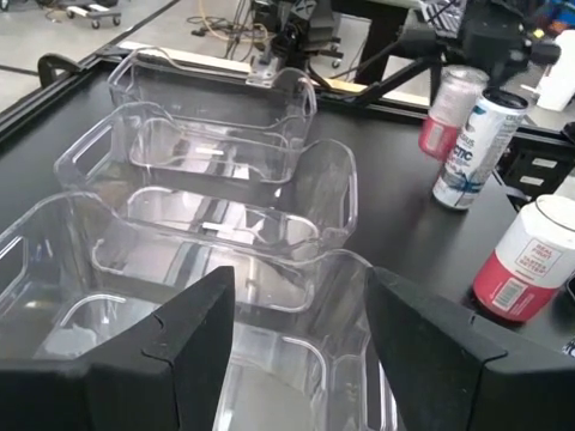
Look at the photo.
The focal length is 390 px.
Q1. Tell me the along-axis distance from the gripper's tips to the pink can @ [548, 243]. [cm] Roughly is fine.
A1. Around 21 cm forward.

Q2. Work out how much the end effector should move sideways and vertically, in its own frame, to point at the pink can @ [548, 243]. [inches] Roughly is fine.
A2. Move the gripper 9 in right and 3 in down.

